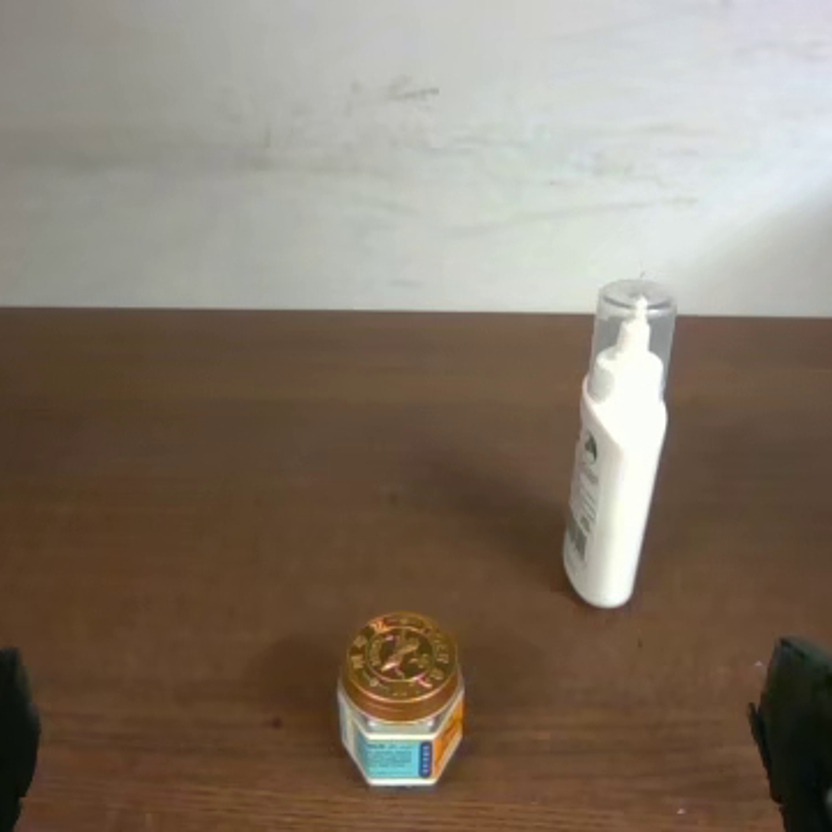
Sweeping a ruler's edge top-to-bottom across the picture, which object does it meet first, the white squeeze bottle near [625, 419] or the small gold-lidded jar near [398, 694]?
A) the small gold-lidded jar
B) the white squeeze bottle
Answer: B
If a spotlight crossed the photo starting at the left edge, would it light the white squeeze bottle near [625, 419] before or after lighting the centre?
A) before
B) after
Answer: B
Hit the white squeeze bottle near [625, 419] sideways toward the farthest side edge of the frame. Which way is that, left or right?
A) right
B) left
Answer: B
